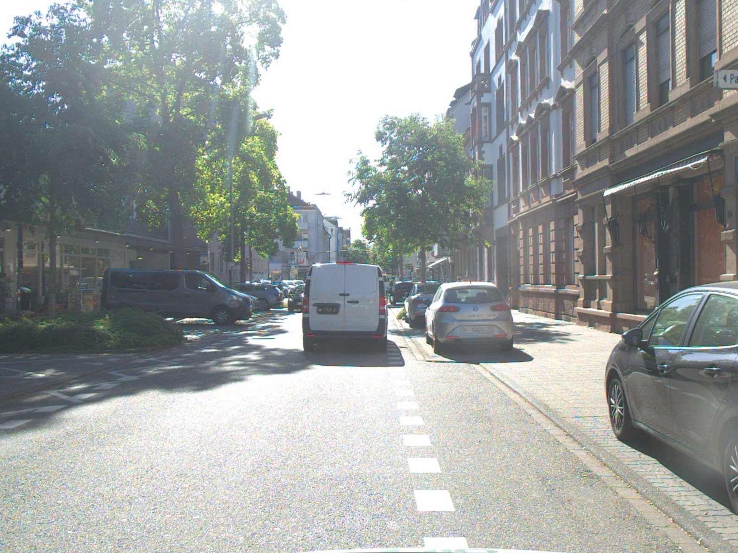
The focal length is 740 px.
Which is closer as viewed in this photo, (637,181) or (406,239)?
(637,181)

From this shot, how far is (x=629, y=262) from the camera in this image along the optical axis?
2005 centimetres

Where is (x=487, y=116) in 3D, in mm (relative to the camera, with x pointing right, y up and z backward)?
(6663, 8571, -41445)

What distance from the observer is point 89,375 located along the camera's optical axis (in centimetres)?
1297

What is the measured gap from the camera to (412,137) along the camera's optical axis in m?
29.2

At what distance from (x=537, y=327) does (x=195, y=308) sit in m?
12.5

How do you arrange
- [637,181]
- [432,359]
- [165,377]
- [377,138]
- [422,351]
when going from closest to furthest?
[165,377], [432,359], [422,351], [637,181], [377,138]

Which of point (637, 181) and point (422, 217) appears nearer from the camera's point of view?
point (637, 181)

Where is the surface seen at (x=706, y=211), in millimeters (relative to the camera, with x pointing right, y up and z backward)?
(7390, 1353, -16023)

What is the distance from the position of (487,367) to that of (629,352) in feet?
21.0

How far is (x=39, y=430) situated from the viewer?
804cm

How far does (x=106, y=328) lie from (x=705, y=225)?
14060 millimetres

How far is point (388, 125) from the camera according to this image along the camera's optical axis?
102 ft

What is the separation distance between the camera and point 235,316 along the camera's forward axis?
90.3 ft

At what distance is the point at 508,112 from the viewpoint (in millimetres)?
36215

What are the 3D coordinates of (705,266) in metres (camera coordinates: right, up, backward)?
(7.43, 0.21, -16.15)

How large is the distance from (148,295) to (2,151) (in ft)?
36.1

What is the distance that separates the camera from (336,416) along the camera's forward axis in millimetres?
8310

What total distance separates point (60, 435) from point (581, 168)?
19.2 metres

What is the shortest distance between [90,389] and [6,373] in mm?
3103

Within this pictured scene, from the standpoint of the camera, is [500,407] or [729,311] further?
[500,407]

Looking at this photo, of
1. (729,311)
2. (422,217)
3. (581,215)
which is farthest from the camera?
(422,217)

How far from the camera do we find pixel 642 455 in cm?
648
